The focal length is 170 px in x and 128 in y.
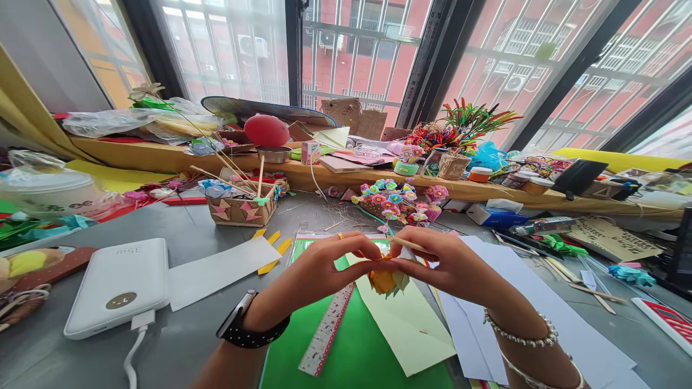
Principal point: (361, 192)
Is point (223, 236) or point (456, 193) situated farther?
point (456, 193)

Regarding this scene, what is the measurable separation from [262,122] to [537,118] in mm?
1400

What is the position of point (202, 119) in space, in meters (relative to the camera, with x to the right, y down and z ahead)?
(-0.597, -0.361, 0.642)

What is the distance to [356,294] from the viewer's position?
270mm

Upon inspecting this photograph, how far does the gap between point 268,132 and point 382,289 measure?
53.8 cm

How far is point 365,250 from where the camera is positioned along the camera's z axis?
0.559ft

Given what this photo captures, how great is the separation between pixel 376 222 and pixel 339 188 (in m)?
0.211

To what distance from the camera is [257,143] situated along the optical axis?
491mm

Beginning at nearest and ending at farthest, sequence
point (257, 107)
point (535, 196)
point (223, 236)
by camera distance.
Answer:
point (223, 236) < point (535, 196) < point (257, 107)

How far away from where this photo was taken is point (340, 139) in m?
0.821

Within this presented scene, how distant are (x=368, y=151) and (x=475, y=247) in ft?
1.931

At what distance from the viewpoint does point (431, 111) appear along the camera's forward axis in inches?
37.77

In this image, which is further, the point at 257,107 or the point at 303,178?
the point at 257,107

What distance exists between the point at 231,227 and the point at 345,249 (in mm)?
341

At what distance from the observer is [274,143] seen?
1.654 ft

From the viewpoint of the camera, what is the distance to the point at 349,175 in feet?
1.760

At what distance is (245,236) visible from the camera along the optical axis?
35.2 centimetres

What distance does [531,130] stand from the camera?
1015 mm

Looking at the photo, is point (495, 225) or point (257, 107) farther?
point (257, 107)

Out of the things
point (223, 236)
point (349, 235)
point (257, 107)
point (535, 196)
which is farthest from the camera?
point (257, 107)

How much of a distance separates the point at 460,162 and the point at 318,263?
1.825 ft

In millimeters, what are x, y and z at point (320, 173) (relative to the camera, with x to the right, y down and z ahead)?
(-127, -79, 537)

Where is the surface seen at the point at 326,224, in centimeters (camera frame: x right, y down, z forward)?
(-8.8, 11.0, 43.6)
